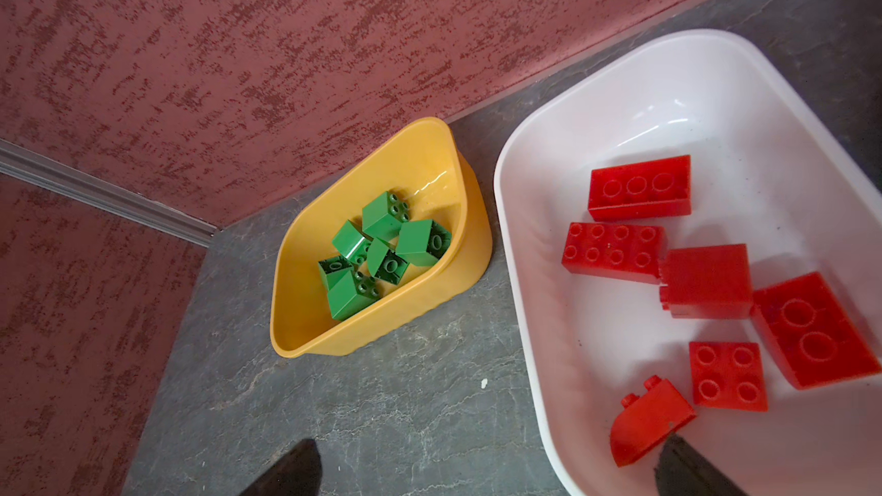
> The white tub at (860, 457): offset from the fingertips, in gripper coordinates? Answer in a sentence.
In the end effector's frame, the offset from the fingertips to the white tub at (860, 457) is 6.6in to the right, 2.0in down and 1.4in forward.
